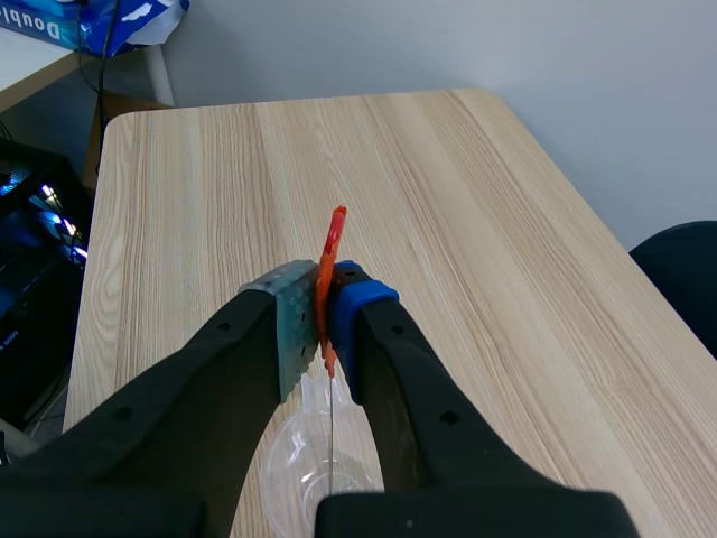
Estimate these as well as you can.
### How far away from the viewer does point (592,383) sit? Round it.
41 centimetres or so.

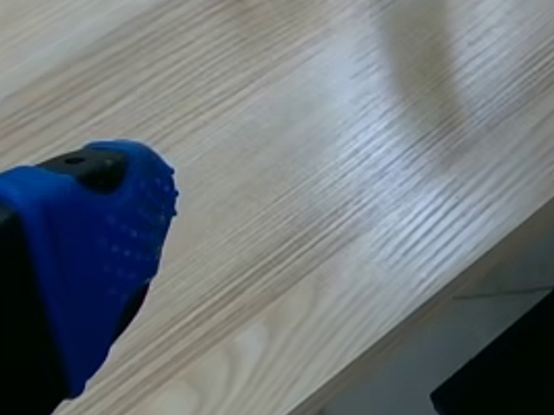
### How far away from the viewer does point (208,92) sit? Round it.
36 centimetres or so.

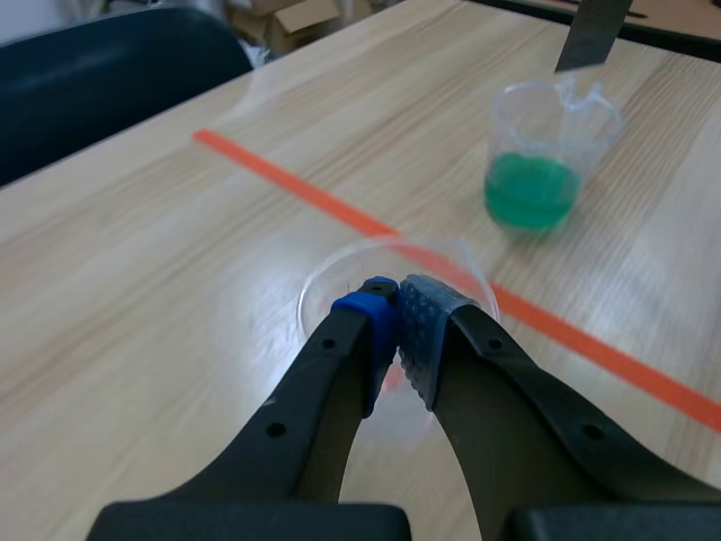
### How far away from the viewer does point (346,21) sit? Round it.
228 centimetres or so.

